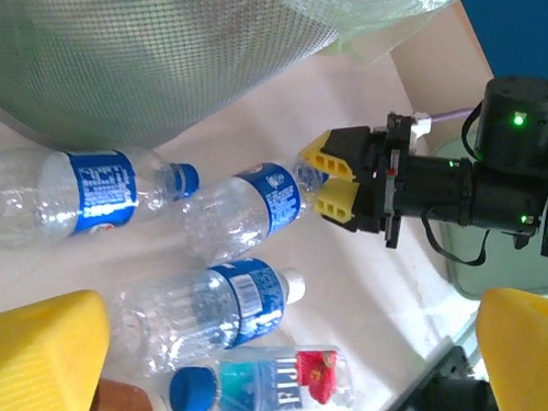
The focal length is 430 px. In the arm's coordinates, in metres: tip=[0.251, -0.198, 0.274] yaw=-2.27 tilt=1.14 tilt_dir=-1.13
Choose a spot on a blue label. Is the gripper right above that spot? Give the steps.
Blue label: pixel (104, 174)
Where the gripper would land: (7, 367)
Offset right in the picture ≈ 0.012 m
Offset up in the picture ≈ 0.112 m
Picture right, in the arm's axes = (cos(yaw), sin(yaw)) = (cos(-2.27), sin(-2.27)) = (-0.644, -0.765)
Picture up, in the arm's axes = (-sin(yaw), cos(yaw)) = (0.765, -0.644)
Move = offset right * picture right + offset up * picture up = 0.012 * (-0.644, -0.765) + 0.112 * (0.765, -0.644) = (0.078, -0.081) m
Target = tip + move = (0.251, -0.198) + (0.078, -0.081) = (0.329, -0.279) m
Length of the move = sqrt(0.078^2 + (-0.081)^2) = 0.112 m
Lined up (within 0.02 m)? 0.112 >= 0.02, so no
